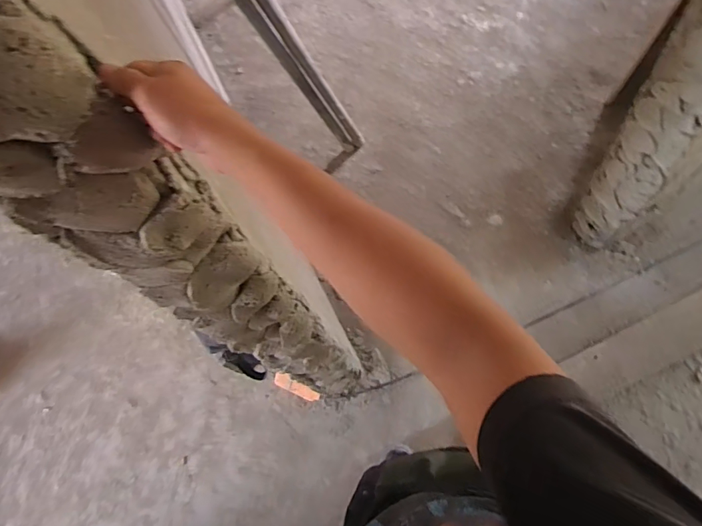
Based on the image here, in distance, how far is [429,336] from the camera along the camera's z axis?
0.35m

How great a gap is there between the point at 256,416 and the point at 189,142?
1.45 meters

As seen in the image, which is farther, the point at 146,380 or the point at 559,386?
the point at 146,380

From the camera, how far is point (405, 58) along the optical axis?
2.11 m

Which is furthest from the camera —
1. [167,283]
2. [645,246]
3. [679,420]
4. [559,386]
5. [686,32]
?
[645,246]

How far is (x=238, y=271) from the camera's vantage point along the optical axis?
0.67 metres

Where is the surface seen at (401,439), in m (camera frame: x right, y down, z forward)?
(0.174, 0.608, 1.582)

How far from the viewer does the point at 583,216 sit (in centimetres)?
155.3

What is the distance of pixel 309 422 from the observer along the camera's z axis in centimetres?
163.1

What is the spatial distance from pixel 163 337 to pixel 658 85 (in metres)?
1.83

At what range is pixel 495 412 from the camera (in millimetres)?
297

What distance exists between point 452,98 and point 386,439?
1.42m

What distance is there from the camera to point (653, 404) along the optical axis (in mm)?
1431

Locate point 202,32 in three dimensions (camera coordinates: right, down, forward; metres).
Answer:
(-0.773, -1.206, 2.445)

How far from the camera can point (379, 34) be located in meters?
2.19

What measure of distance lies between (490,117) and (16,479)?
2.35 metres

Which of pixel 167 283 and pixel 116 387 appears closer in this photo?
pixel 167 283

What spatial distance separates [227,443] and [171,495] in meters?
0.25

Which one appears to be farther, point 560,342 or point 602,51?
point 602,51

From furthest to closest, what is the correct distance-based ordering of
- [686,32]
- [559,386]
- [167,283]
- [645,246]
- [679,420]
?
[645,246]
[679,420]
[686,32]
[167,283]
[559,386]

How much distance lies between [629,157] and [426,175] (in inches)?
30.87

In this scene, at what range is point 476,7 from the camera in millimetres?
2147

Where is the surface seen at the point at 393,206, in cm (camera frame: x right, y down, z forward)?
(16.8, -22.1, 181.4)
